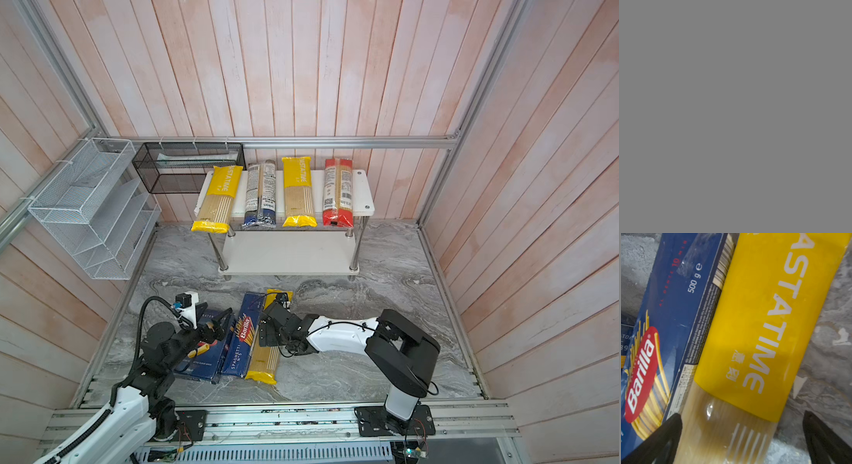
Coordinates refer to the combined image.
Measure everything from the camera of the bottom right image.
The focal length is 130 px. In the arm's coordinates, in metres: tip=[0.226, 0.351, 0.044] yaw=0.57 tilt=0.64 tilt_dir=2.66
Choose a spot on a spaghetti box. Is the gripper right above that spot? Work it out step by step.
Spaghetti box: pixel (676, 293)
Going straight down, the gripper lands at: (741, 417)
Error right in the picture ≈ -0.048 m
Error up in the picture ≈ 0.092 m
Picture right, in the arm's axes = (cos(yaw), sin(yaw)) = (cos(0.57), sin(0.57)) = (0.842, 0.540)
Picture up, in the arm's axes = (-sin(yaw), cos(yaw)) = (-0.540, 0.842)
Move = error right * picture right + error up * picture up = -0.048 * (0.842, 0.540) + 0.092 * (-0.540, 0.842) = (-0.090, 0.052) m
Goal = tip + move = (0.226, 0.351) + (-0.090, 0.052) = (0.136, 0.403) m
Length of the move = sqrt((-0.090)^2 + 0.052^2) = 0.104 m
Lined up (within 0.02 m)? 0.104 >= 0.02, so no
